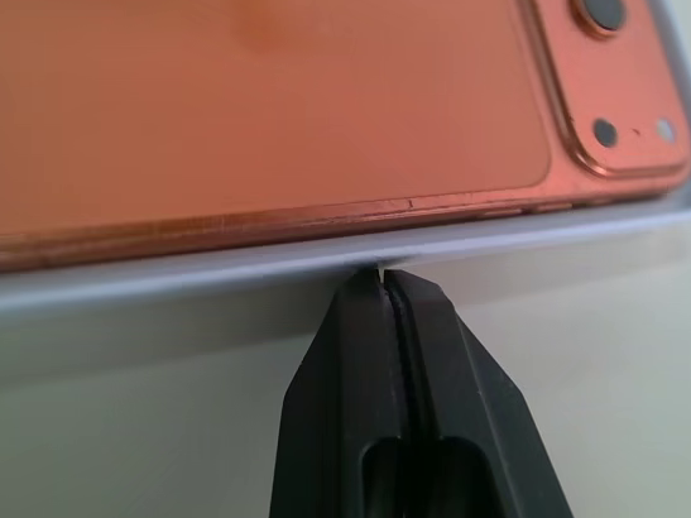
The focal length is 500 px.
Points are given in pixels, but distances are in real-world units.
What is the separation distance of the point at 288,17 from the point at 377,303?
0.055 meters

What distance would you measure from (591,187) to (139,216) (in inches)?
3.65

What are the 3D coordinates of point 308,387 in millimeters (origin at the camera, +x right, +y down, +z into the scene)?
(-5, 17, 65)

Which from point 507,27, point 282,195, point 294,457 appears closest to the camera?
point 294,457

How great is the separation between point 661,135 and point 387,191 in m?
0.078

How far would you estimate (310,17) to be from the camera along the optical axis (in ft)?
0.300

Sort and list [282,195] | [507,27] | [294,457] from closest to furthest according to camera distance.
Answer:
1. [294,457]
2. [282,195]
3. [507,27]

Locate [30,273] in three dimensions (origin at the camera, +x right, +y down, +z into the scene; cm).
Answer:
(-4.4, 0.2, 6.8)

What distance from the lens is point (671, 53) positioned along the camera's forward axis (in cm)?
14.2

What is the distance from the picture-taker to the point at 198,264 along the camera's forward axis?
7.5 centimetres

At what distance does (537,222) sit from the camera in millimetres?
106

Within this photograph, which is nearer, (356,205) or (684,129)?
(356,205)

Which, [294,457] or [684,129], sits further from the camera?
[684,129]

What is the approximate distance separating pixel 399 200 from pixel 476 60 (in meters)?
0.043

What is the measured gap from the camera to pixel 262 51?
86mm

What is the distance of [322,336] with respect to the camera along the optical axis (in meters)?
0.071

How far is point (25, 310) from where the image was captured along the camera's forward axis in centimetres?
6.9

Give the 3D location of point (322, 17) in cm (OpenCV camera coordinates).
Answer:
(-0.4, -4.6, 9.3)

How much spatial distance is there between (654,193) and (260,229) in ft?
0.324

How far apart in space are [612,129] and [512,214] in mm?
35

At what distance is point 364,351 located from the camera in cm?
6.7

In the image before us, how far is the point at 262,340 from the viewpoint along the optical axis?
0.086 metres

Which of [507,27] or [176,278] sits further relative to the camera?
[507,27]
